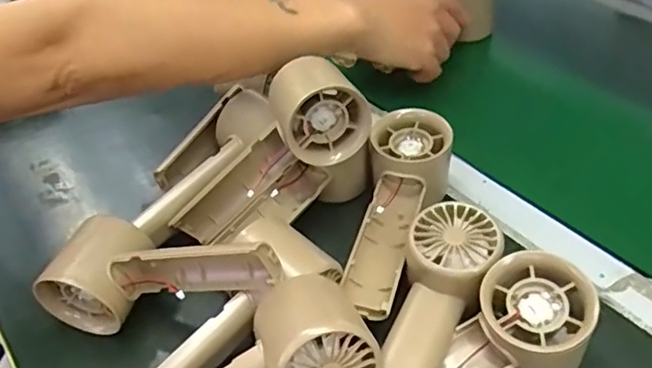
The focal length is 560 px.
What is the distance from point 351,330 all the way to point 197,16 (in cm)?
21.1

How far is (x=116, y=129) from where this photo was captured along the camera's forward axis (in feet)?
1.765

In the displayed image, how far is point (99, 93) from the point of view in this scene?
1.232 feet

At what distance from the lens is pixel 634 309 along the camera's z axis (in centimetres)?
34.7

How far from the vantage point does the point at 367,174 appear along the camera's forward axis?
0.416 m

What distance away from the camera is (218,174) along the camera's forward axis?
381 mm

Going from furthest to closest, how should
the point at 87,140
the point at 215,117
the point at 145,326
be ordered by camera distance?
the point at 87,140, the point at 215,117, the point at 145,326

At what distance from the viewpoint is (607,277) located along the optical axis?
0.364 m

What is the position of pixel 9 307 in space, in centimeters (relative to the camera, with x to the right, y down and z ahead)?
(-22.0, 8.6, 38.8)

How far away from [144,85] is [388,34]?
0.630 feet

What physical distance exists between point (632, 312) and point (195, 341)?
0.866 feet

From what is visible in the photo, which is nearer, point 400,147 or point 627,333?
point 627,333

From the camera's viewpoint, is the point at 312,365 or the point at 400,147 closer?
the point at 312,365

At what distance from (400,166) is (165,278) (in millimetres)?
170

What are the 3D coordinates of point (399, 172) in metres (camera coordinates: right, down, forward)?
(0.050, -0.008, 0.385)

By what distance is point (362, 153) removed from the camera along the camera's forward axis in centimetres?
40.0

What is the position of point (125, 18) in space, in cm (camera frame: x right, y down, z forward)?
(-12.2, -10.1, 34.1)

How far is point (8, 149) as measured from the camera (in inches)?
19.81

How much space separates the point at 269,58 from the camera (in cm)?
41.3

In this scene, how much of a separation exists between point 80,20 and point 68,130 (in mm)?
198

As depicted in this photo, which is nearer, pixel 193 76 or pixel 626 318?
pixel 626 318

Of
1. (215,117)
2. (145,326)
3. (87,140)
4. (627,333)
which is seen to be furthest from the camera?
(87,140)

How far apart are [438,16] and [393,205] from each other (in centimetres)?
19.2
